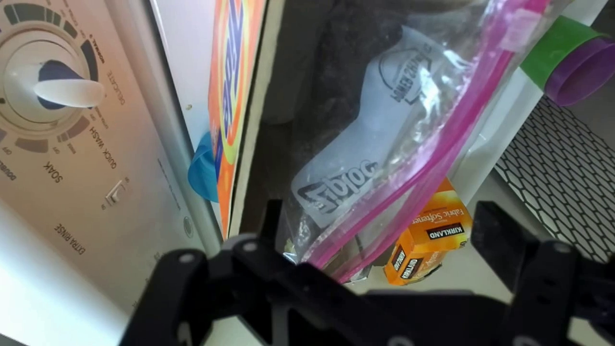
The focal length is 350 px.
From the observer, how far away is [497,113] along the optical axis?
1.823 ft

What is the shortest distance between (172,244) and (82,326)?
0.142 metres

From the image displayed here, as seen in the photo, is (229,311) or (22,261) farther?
(22,261)

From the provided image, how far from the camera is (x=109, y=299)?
33.8cm

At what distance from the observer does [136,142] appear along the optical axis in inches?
13.04

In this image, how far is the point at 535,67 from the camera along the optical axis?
0.388 meters

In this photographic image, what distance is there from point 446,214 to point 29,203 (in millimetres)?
506

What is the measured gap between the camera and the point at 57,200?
0.853 ft

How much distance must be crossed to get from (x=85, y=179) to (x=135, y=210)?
0.082 m

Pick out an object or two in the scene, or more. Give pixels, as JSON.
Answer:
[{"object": "plastic bag", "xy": [370, 128]}]

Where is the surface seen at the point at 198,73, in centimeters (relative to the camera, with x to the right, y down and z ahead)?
(-11.4, -10.4, 36.0)

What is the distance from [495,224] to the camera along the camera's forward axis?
0.456 ft

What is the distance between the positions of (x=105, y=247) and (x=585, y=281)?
1.146 ft

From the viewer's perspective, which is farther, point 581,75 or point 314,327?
point 581,75

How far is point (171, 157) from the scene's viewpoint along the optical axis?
0.411 m

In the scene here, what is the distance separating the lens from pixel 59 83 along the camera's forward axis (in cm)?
20.5

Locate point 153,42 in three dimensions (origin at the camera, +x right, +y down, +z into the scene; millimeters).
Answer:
(-146, -124, 330)

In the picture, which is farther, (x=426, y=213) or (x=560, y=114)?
(x=560, y=114)
